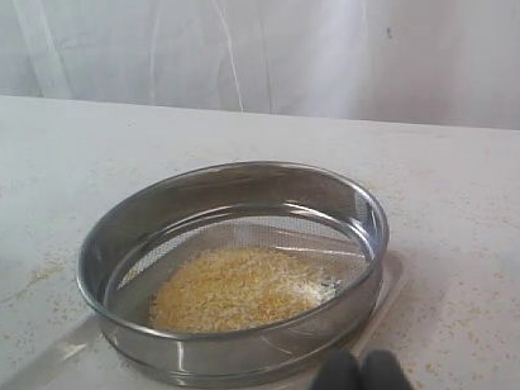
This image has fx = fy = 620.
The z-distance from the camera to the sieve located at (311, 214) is 50.5 cm.
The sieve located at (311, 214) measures 18.6 cm across.
